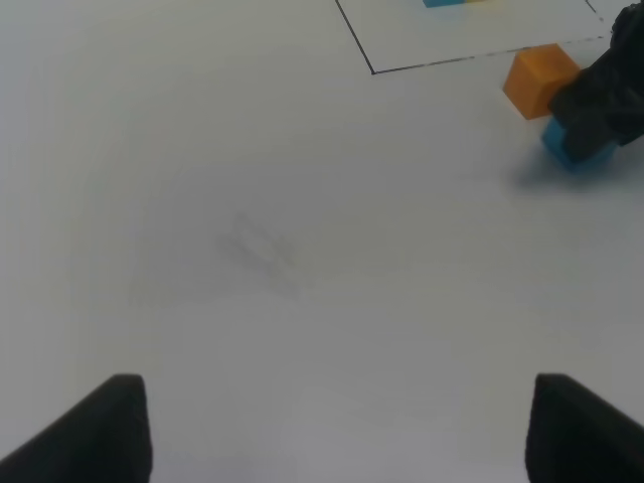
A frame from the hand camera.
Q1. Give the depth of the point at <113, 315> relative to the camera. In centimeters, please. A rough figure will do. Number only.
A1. 38

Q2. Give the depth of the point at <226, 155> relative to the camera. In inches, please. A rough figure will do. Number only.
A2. 18

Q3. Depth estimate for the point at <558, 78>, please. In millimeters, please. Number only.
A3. 469

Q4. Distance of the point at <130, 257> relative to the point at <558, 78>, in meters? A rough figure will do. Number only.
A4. 0.34

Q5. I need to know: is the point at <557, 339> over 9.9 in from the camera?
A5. Yes

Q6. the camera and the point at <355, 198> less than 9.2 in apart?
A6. No

